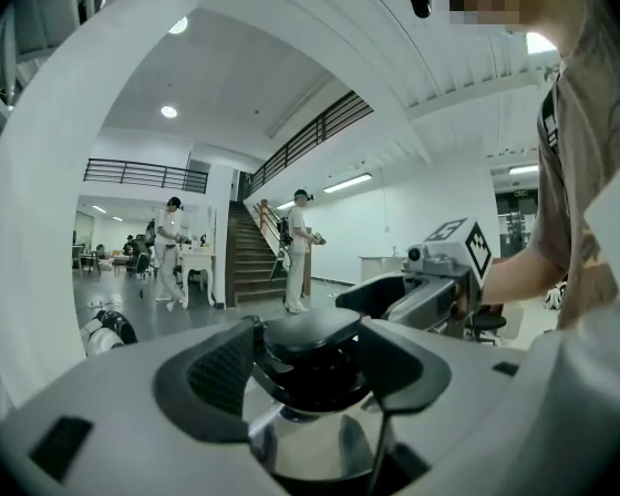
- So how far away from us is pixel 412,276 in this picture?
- Around 0.19 m.
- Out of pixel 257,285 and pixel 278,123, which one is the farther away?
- Pixel 278,123.
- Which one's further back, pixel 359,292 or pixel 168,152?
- Pixel 168,152.
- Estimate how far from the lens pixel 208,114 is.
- Around 4.27 m.
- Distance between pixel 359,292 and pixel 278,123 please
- Around 7.09 m.
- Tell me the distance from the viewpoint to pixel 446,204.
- Around 2.29 m.
